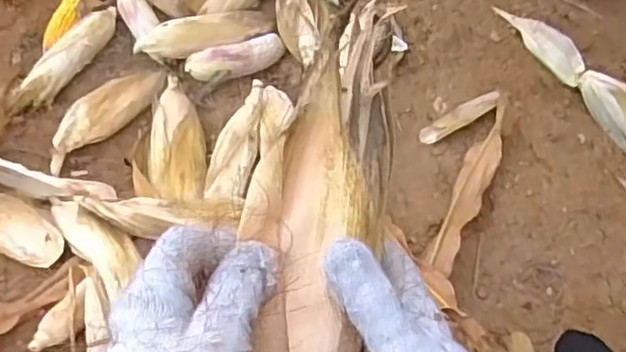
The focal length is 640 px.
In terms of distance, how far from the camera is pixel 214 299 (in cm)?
32.5

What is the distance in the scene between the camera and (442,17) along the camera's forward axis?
1.104 meters

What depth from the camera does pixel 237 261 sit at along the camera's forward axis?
0.343 metres

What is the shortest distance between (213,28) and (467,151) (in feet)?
1.571

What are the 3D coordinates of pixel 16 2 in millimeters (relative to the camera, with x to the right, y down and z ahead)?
(-562, -329, 1198)

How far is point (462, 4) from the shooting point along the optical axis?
43.14 inches

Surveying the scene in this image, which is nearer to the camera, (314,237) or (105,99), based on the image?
(314,237)

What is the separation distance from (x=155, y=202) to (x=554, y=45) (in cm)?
68.6

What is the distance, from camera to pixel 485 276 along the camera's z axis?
0.914m

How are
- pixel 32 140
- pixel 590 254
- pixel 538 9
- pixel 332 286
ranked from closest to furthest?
pixel 332 286, pixel 590 254, pixel 32 140, pixel 538 9

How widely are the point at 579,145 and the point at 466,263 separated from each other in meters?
0.239

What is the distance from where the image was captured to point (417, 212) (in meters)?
0.981

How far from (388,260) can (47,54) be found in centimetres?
90.1

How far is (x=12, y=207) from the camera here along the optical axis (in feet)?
3.114

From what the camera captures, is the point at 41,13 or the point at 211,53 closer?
the point at 211,53

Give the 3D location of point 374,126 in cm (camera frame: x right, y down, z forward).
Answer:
(3.6, -2.9, 37.2)

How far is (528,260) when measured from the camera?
0.907 m

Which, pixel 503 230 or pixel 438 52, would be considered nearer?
pixel 503 230

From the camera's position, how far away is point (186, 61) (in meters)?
1.055

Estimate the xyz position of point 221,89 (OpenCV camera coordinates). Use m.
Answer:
(-0.153, -0.145, 1.065)

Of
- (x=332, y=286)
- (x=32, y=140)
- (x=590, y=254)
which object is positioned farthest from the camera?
(x=32, y=140)

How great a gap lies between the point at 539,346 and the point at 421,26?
56.7 cm

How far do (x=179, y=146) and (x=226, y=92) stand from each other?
141 millimetres
